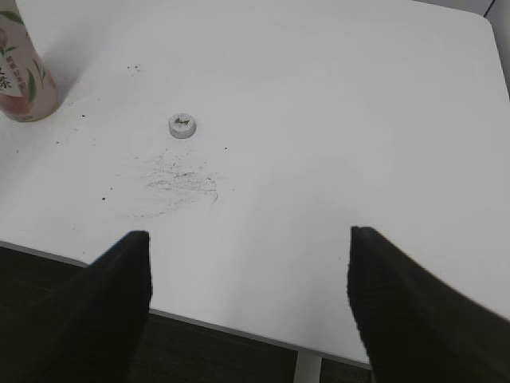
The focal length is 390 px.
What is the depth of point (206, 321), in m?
0.336
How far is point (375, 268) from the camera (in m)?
0.098
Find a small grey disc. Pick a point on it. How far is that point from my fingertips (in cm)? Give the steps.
Where the fingertips would meet: pixel (253, 258), depth ≈ 12.1 cm
Small grey disc: pixel (182, 124), depth ≈ 44.6 cm
Forward = object depth - fingertip depth = 44.6 - 12.1 = 32.5 cm
Right of the fingertips ≈ -8.4 cm
Down from the fingertips ≈ -8.5 cm
Straight-line distance = √(forward² + right² + down²) = √(32.5² + (-8.4)² + (-8.5)²) = 34.6 cm
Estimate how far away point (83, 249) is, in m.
0.361
